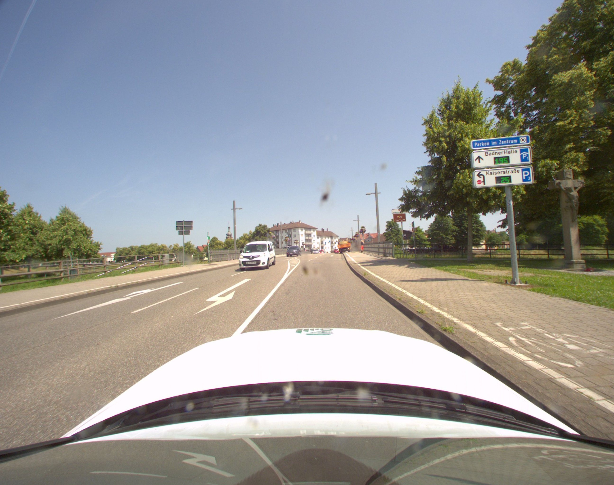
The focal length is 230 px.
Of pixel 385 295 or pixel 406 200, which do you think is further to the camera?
pixel 406 200

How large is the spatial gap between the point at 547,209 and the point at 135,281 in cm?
2187

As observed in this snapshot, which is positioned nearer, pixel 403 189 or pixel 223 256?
pixel 403 189

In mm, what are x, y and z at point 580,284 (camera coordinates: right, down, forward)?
(6753, 1062, 5756)

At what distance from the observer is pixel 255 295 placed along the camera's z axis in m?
6.65

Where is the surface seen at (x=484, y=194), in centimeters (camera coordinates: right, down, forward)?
(711, -189, 944)

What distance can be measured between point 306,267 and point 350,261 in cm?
386

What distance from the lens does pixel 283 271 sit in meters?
12.2

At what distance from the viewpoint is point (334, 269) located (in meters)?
12.8

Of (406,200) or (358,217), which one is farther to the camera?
(358,217)

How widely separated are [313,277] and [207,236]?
16.0 m

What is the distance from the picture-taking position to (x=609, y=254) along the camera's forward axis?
16.6 meters

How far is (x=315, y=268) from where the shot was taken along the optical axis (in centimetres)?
1326

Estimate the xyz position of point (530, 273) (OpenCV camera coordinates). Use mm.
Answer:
(7554, 1091, 7902)

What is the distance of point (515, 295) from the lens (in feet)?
16.4

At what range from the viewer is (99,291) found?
27.9ft

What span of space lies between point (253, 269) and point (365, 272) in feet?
23.8

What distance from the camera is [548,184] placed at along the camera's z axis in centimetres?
961

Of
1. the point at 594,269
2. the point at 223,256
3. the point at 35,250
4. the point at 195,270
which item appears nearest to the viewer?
the point at 594,269

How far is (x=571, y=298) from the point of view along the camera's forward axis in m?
4.61

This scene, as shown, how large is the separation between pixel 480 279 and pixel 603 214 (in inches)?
461

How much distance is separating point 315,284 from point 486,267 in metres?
7.64

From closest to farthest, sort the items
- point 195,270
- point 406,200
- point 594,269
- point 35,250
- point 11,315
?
1. point 11,315
2. point 594,269
3. point 406,200
4. point 195,270
5. point 35,250
